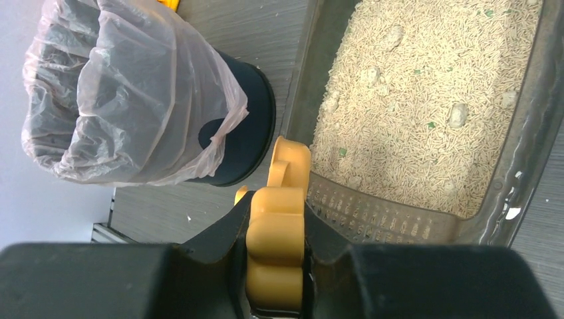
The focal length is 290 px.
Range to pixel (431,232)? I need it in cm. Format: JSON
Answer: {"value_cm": 26.3}
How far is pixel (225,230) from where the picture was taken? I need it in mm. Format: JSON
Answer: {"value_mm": 100}
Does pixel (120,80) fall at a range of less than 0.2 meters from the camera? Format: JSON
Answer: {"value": false}
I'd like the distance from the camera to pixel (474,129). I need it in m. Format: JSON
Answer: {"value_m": 0.295}
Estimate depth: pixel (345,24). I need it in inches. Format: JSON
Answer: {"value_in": 15.7}
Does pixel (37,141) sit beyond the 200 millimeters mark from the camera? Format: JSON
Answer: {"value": true}
